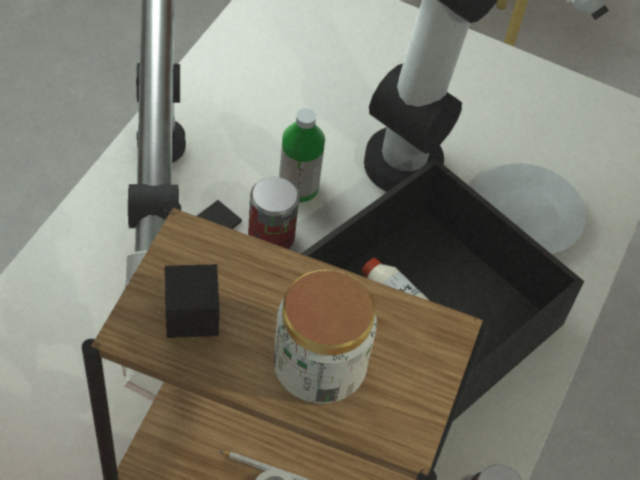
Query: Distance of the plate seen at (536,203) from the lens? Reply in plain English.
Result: The depth is 1.88m.
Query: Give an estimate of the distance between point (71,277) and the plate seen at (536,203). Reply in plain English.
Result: Around 0.76m, point to point.
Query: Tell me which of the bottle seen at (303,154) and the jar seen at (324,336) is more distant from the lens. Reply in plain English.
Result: The bottle, it's more distant.
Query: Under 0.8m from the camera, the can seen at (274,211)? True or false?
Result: False
